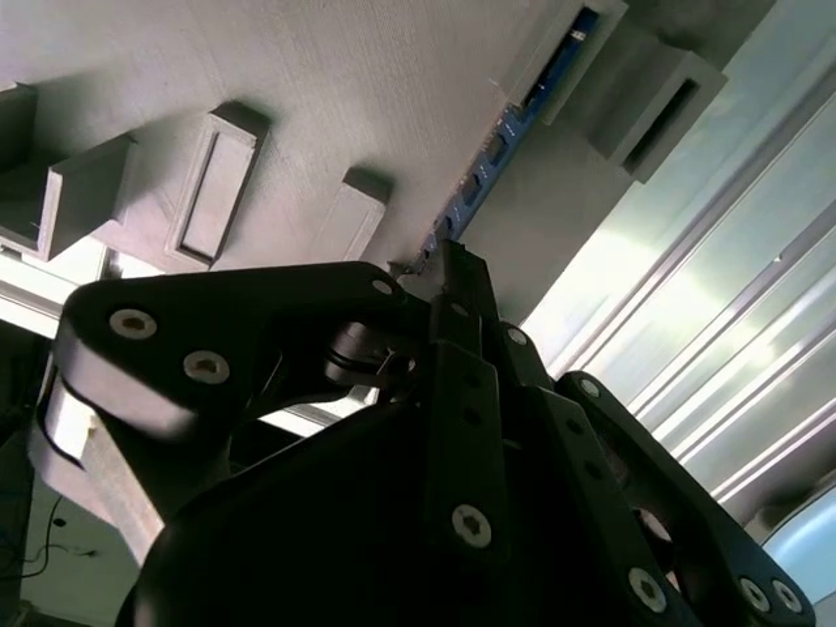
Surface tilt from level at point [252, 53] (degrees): 0
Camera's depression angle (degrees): 56
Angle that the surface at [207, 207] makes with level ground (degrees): 3
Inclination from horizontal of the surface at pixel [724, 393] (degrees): 1
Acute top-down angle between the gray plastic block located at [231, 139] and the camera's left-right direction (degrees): 61
